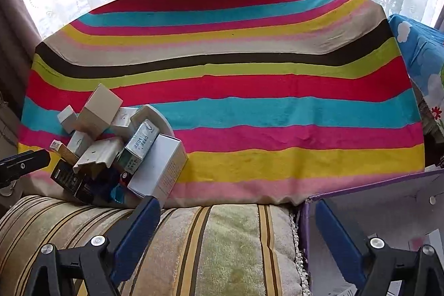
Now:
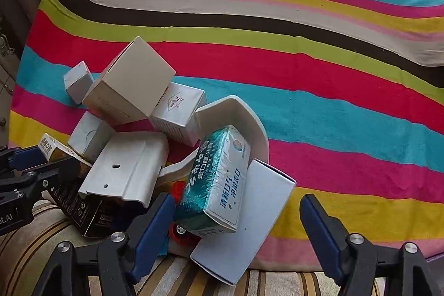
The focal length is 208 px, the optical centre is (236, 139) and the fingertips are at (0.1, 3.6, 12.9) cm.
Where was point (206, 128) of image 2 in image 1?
[138, 126]
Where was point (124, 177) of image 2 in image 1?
[97, 155]
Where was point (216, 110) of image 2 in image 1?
[140, 114]
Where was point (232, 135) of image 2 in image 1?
[146, 123]
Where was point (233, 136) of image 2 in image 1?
[147, 123]
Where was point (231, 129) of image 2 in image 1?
[146, 121]
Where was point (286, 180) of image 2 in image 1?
[175, 140]
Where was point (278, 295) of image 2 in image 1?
[180, 213]
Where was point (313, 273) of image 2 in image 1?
[211, 204]
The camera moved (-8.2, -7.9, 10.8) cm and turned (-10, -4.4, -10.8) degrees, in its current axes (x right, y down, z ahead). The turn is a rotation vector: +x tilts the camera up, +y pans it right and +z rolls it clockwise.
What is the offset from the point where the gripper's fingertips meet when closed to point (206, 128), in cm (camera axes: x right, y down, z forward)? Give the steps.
Same point in image 1: (138, 126)
Lens distortion: too large to triangulate
Depth ≈ 15.6 cm
Right of the camera = (x − centre x) × depth / focal length = (206 − 236) × 15.6 / 208 = -2.2 cm
Down from the camera = (y − centre y) × depth / focal length = (128 − 139) × 15.6 / 208 = -0.8 cm
From the fingertips = (right, down, depth) − fingertips = (-2.2, -0.8, 15.6) − (0.1, 3.6, 12.9) = (-2.3, -4.4, 2.7) cm
Would the fingertips close on that exact spot? no
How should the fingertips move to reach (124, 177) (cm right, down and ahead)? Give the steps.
Same point in image 1: (97, 155)
Lens distortion: too large to triangulate
Depth ≈ 12.9 cm
Right of the camera ≈ -7.8 cm
Down from the camera ≈ 2.7 cm
From the fingertips = (right, down, depth) − fingertips = (-7.8, 2.7, 12.9) − (0.1, 3.6, 12.9) = (-7.9, -0.9, 0.0) cm
Would the fingertips close on that exact spot? no
